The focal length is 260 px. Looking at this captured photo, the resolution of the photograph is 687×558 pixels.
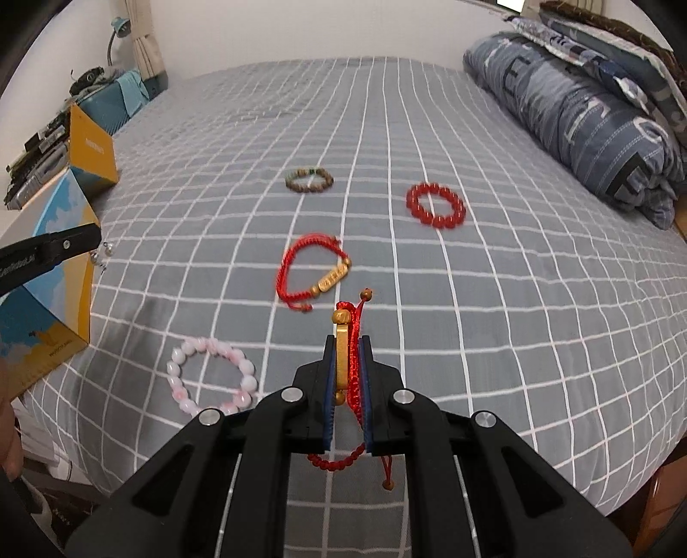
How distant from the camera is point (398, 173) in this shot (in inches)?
12.96

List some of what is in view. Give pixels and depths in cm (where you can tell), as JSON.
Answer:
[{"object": "red bead bracelet", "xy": [436, 205]}, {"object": "gold bar", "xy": [345, 356], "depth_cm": 10.3}, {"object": "brown bead bracelet", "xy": [309, 179]}, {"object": "pink bead bracelet", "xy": [213, 378]}]

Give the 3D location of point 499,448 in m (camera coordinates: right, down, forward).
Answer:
(0.036, 0.042, 0.047)

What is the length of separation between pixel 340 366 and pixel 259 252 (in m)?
0.167

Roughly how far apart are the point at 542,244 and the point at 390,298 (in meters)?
0.209

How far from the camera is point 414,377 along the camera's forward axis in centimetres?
17.3

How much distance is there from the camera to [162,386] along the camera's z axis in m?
0.155

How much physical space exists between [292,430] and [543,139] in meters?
0.774

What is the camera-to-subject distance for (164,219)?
27.2cm

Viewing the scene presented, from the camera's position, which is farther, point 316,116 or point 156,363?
point 316,116

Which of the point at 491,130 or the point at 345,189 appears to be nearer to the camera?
the point at 345,189

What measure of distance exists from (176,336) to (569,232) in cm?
46.2

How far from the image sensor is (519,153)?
17.19 inches

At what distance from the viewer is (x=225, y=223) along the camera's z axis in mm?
262

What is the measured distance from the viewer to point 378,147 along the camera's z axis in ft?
1.279

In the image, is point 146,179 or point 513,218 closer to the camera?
point 513,218

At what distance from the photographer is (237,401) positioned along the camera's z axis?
0.497ft

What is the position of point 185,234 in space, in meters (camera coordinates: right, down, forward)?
(-0.185, -0.050, 0.252)
